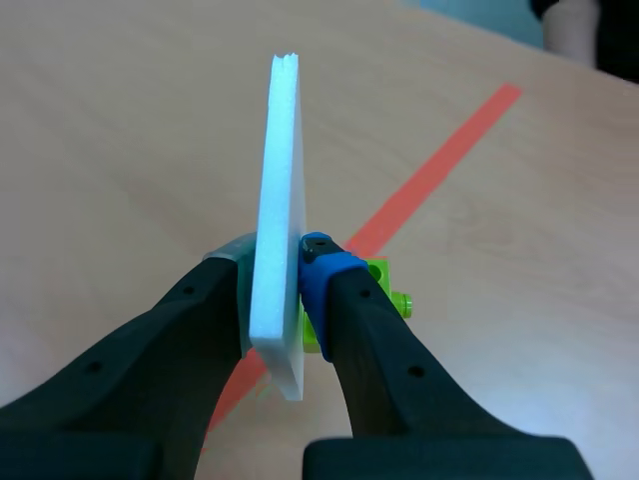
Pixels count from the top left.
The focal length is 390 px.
How far back from the lens is the point at x=273, y=30? A rough figure will do. Answer: 0.43 m
Find the distance between the point at x=253, y=143 and the camera. A rough figure will do. Answer: 0.31 m
How far does the camera sit from the point at x=146, y=173? A rough figure will do. Answer: 0.29 m
